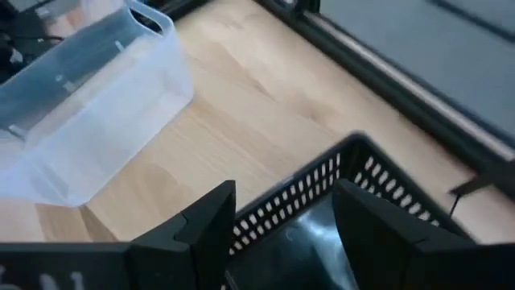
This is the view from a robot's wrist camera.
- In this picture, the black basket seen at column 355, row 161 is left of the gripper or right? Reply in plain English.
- Relative to the gripper, the black basket is on the right.
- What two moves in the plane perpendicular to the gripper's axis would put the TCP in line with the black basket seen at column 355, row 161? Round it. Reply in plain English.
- To line the gripper up with the black basket seen at column 355, row 161 in its own frame, it should move 7 cm to the right and 3 cm down.
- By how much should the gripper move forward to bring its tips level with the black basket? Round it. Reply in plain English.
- Ignoring sideways offset, the black basket is ahead of the fingertips along the gripper's pointing direction by 10 cm.
